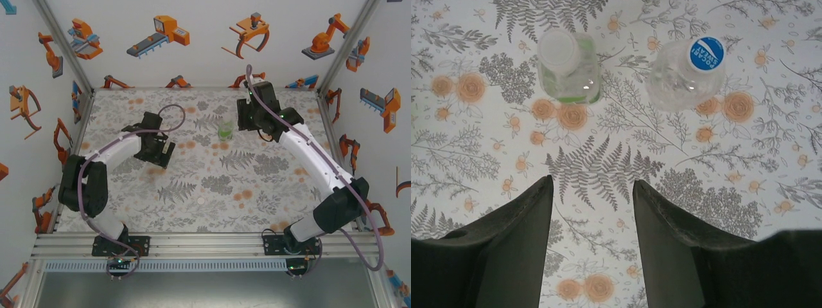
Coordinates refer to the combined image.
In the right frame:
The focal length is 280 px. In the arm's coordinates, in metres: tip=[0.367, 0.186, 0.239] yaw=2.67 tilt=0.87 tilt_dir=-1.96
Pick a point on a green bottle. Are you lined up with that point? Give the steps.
Green bottle: pixel (568, 67)
Spot straight below the gripper: (610, 161)
Error right in the image ≈ -0.027 m
Error up in the image ≈ 0.081 m
Image right, in the arm's axes = (cos(yaw), sin(yaw)) = (cos(2.67), sin(2.67)) = (-0.891, 0.454)
Image up, in the arm's axes = (-sin(yaw), cos(yaw)) = (-0.454, -0.891)
Move = error right · image right + error up · image up = -0.027 · (-0.891, 0.454) + 0.081 · (-0.454, -0.891) = (-0.013, -0.084) m
Goal = tip + move = (0.367, 0.186) + (-0.013, -0.084) = (0.354, 0.102) m
Distance to move = √((-0.013)² + (-0.084)²) = 0.085 m
Lined up (within 0.02 m)? 0.085 ≥ 0.02, so no
